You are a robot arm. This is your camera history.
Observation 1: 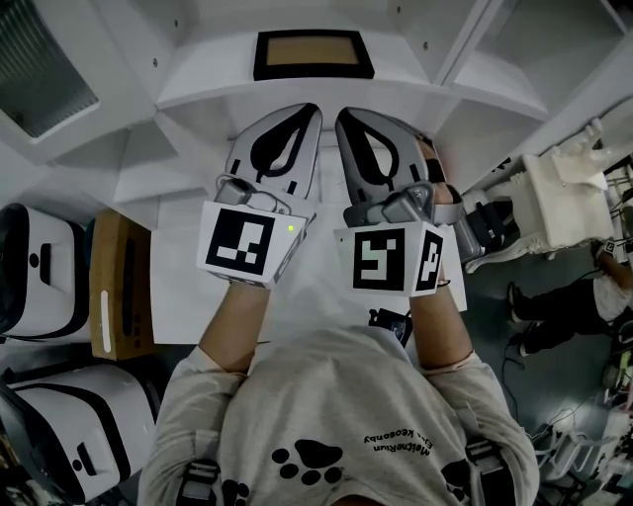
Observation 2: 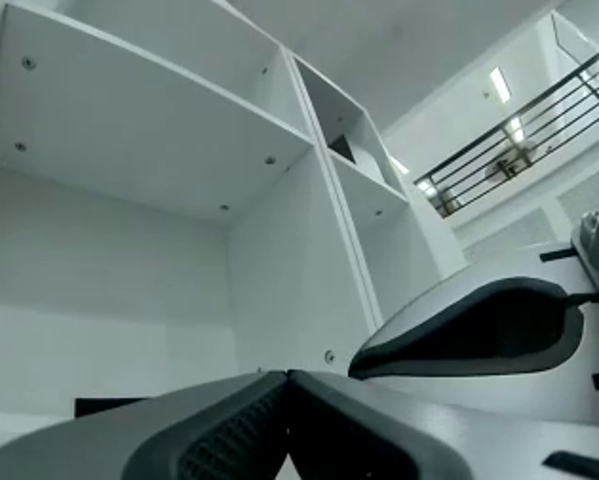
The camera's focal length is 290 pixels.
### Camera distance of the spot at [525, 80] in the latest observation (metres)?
3.228

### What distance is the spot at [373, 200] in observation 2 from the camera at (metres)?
0.558

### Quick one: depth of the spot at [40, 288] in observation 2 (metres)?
0.280

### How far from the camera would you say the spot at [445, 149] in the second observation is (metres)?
4.213

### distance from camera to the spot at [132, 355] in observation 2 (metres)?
0.327

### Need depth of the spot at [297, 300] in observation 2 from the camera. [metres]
0.364

